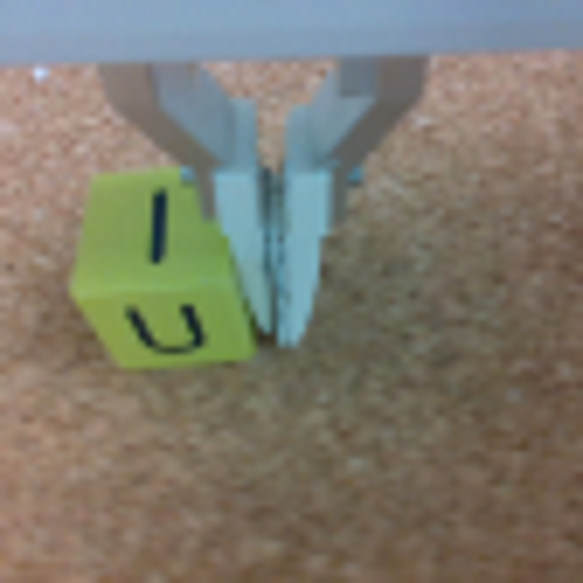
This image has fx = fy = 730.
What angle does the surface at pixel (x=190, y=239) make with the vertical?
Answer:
81°
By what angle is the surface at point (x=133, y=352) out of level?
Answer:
50°
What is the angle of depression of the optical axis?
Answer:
57°
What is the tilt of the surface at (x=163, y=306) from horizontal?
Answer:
89°
